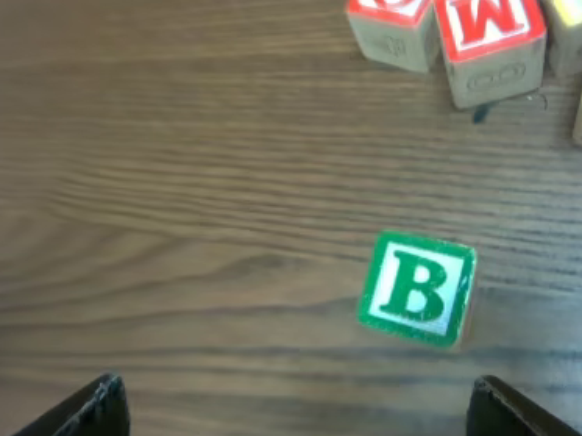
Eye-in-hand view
Can you tell me if the green-marked block @ (418, 282) is too wide for a gripper that opens to 6 centimetres? (Y/N) -> N
Which way does the green-marked block @ (418, 282) need to move, left or right, to be horizontally centred in the photo? -> left
